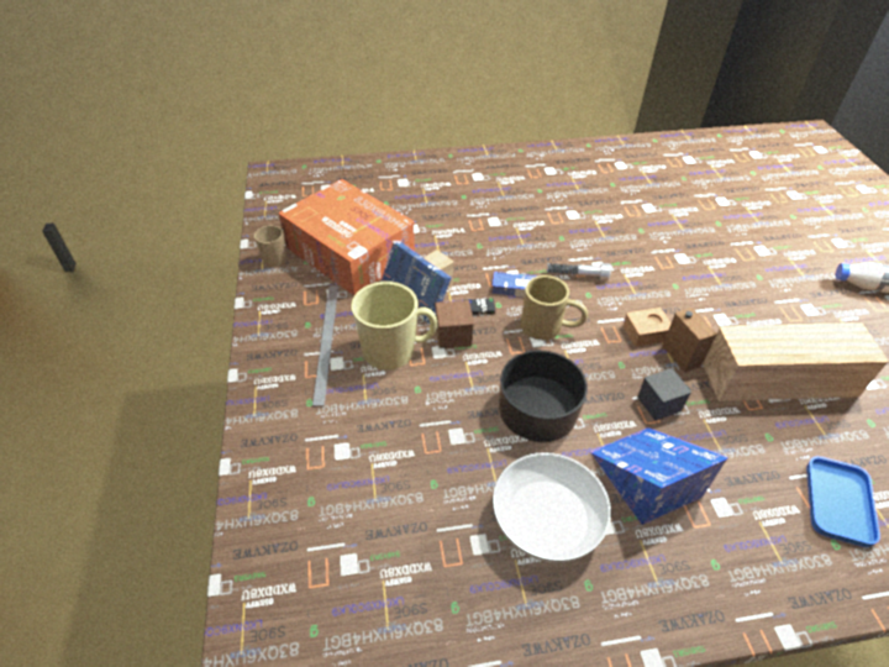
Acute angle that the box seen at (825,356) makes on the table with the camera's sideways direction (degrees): 3
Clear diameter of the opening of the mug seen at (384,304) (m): 0.090
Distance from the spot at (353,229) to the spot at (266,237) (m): 0.174
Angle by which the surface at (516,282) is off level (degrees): 17
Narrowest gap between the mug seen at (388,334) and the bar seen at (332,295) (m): 0.051
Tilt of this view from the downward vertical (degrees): 43
